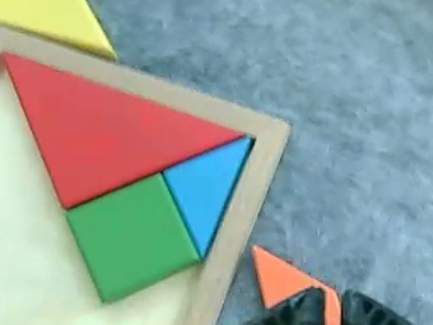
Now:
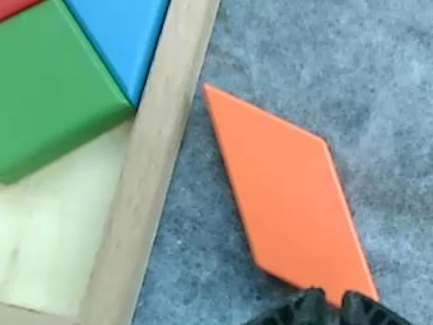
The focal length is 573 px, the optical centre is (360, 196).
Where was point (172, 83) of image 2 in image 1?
[231, 243]
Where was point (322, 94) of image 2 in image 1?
[335, 254]
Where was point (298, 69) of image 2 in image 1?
[319, 234]
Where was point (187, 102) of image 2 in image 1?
[240, 255]
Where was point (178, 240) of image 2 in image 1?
out of view
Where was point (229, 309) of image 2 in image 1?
out of view
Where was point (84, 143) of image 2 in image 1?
[166, 281]
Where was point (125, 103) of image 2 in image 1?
[198, 258]
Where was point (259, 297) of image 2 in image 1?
out of view
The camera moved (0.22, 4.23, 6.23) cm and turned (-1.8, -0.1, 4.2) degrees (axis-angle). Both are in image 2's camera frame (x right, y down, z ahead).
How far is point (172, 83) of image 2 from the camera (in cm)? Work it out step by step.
Match in image 1: (231, 243)
Lens distortion: small
Corrected for the turn = (231, 243) rotated by (1.8, 0.1, -4.2) degrees = (235, 234)
Shift in y = 234 - 83 = 151 px
Pixels from centre = 234 - 196 = 38 px
Depth = (focal length * move down - pixels from centre * move ahead) / shift = (573 * 4.23 - 38 * 6.23) / 151 = (2423.79 - 236.74) / 151 = 2187.05 / 151 = 14.5 cm
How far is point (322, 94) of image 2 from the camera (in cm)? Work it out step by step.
Match in image 1: (335, 254)
Lens distortion: small
Corrected for the turn = (335, 254) rotated by (1.8, 0.1, -4.2) degrees = (340, 238)
Shift in y = 238 - 94 = 144 px
Pixels from centre = 238 - 196 = 42 px
Depth = (focal length * move down - pixels from centre * move ahead) / shift = (573 * 4.23 - 42 * 6.23) / 144 = (2423.79 - 261.66) / 144 = 2162.13 / 144 = 15.0 cm
